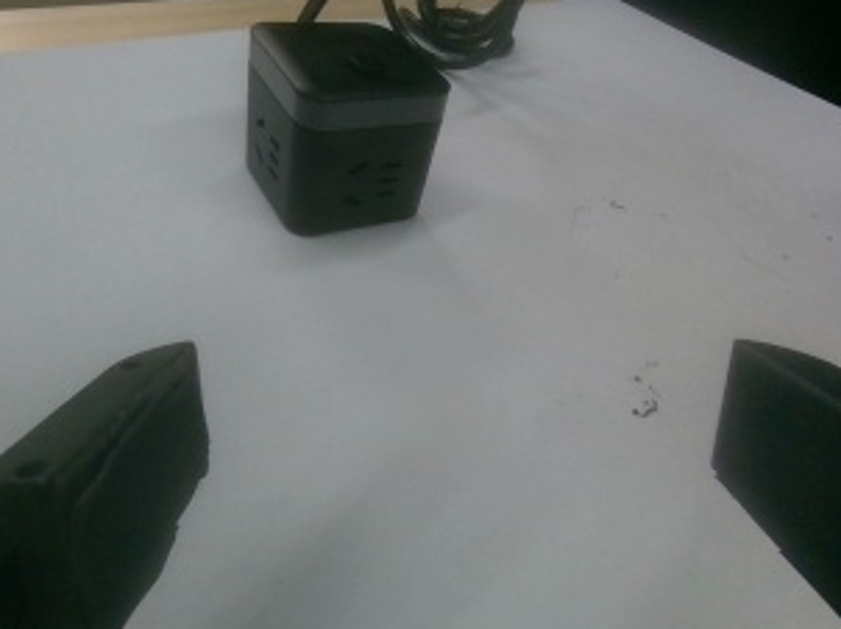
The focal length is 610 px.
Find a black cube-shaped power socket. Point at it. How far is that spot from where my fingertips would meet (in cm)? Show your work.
Where the fingertips would meet: pixel (452, 371), depth ≈ 11.4 cm
Black cube-shaped power socket: pixel (346, 123), depth ≈ 20.2 cm
Forward = object depth − fingertip depth = 20.2 − 11.4 = 8.8 cm
Right of the fingertips ≈ -2.8 cm
Down from the fingertips ≈ -7.7 cm
Straight-line distance = √(forward² + right² + down²) = √(8.8² + (-2.8)² + (-7.7)²) = 12.0 cm
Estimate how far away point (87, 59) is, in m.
0.29
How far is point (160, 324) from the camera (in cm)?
18.8
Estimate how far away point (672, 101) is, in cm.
41.3
